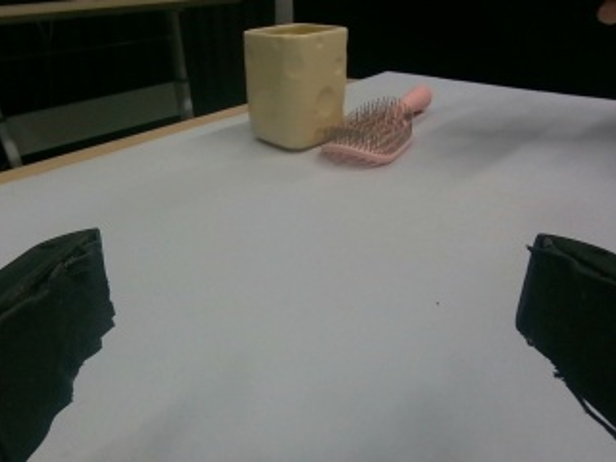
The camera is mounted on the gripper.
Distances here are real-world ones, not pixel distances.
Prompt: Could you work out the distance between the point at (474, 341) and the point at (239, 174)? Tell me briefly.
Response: Roughly 25.5 centimetres.

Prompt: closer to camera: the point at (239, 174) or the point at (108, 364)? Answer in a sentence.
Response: Pretty sure it's the point at (108, 364).

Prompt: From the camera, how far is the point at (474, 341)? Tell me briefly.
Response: 21.3 centimetres.

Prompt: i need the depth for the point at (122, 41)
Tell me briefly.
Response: Close to 162.3 centimetres.

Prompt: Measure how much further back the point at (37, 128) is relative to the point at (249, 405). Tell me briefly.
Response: Close to 135.8 centimetres.

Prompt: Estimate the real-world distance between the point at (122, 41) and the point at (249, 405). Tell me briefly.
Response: Around 182.2 centimetres, point to point.

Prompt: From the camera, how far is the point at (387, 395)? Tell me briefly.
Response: Approximately 18.5 centimetres.

